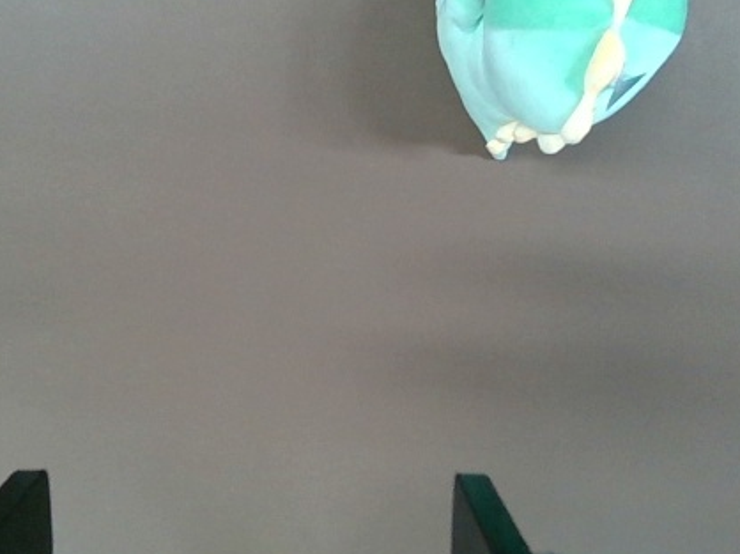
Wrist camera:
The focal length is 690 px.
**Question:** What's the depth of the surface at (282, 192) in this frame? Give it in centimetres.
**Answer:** 54.0 centimetres

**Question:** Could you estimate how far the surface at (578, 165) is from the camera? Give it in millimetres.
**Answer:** 549 millimetres

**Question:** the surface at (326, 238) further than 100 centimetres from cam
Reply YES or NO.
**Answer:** NO

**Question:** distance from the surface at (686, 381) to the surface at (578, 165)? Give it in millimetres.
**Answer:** 212 millimetres

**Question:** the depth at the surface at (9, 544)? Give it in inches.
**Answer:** 4.9 inches

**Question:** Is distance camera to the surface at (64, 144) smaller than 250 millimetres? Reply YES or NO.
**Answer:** NO

